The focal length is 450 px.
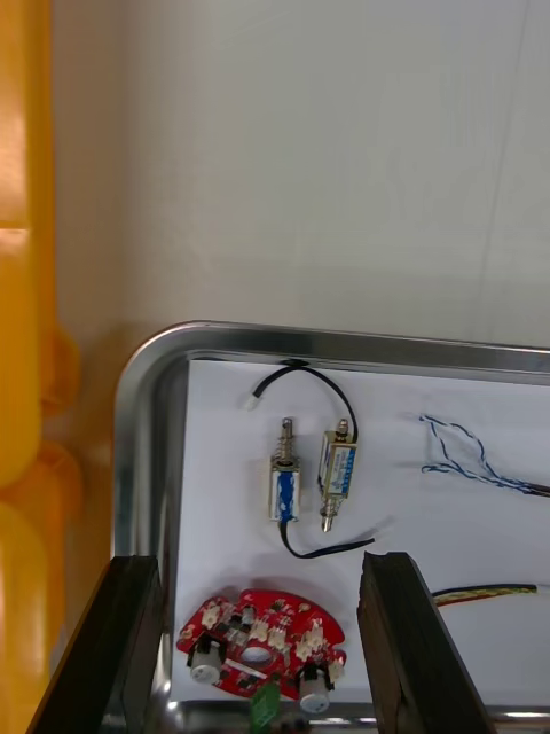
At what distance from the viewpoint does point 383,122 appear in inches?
8.12

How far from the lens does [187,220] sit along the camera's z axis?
8.19 inches

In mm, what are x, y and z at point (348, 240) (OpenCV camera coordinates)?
(41, -56, 216)

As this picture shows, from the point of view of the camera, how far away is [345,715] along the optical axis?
27.2cm

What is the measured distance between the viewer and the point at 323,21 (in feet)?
0.639

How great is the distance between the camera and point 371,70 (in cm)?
20.1

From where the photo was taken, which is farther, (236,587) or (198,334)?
(236,587)

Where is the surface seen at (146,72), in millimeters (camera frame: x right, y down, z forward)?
(-51, -123, 193)

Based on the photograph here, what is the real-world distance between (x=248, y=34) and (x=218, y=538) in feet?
0.798

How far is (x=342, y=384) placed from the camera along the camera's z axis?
0.753 feet

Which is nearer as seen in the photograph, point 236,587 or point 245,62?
point 245,62

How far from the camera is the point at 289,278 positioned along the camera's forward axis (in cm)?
21.7

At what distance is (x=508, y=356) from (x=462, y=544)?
12.0 centimetres

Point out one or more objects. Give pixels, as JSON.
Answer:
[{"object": "black cable", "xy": [332, 551]}]

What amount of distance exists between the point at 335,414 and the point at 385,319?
0.179 feet

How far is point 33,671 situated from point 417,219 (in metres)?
0.255

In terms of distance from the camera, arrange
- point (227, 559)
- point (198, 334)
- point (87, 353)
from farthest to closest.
point (227, 559)
point (87, 353)
point (198, 334)

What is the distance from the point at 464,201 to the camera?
8.55 inches
